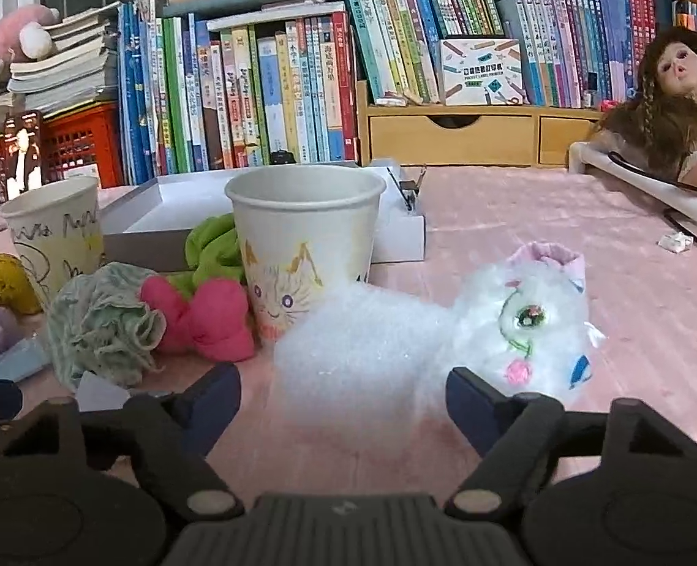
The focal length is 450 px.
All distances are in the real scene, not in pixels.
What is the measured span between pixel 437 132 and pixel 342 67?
0.536 ft

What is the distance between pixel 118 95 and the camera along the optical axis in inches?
23.34

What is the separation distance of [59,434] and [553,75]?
27.66 inches

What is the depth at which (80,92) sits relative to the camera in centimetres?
55.3

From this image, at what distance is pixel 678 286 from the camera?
27.1cm

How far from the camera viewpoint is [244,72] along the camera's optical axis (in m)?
0.615

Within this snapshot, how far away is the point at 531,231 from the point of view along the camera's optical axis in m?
0.383

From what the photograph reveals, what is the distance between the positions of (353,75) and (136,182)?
0.371 metres

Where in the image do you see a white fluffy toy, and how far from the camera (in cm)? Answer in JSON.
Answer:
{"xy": [523, 324], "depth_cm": 17.1}

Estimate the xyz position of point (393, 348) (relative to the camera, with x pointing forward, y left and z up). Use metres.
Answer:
(0.166, -0.016, -0.024)

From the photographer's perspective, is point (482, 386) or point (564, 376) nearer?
point (482, 386)

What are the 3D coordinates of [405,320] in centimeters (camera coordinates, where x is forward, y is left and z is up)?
(18.0, -2.3, -1.5)

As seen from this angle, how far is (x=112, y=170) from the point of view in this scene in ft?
2.032

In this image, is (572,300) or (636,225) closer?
(572,300)

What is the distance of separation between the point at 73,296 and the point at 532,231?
359 mm

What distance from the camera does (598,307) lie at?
0.263 m

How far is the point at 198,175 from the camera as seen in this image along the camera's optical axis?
538mm
